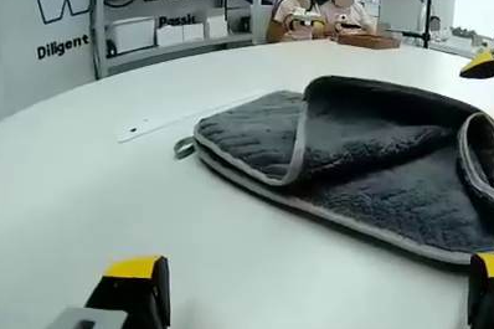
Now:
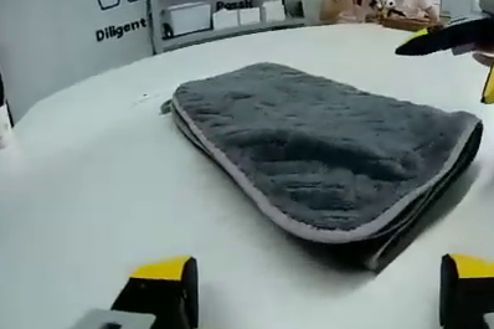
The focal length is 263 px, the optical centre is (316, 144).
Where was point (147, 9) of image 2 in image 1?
[90, 24]
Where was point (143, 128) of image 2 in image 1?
[165, 181]
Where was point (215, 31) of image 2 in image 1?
[160, 49]
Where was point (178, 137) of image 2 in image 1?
[234, 193]
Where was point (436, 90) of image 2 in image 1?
hidden
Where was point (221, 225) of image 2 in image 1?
[400, 296]
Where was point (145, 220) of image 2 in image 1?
[299, 327]
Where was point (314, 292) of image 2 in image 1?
out of view
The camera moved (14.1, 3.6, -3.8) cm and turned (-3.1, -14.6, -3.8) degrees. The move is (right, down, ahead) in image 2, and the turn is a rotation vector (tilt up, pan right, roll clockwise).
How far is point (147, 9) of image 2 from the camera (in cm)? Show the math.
Same point in image 1: (90, 24)
Lens distortion: too large to triangulate
Depth by eye ≈ 189.9 cm
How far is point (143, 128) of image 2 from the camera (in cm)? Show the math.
Same point in image 1: (165, 181)
Lens distortion: too large to triangulate
Depth by eye ≈ 29.0 cm
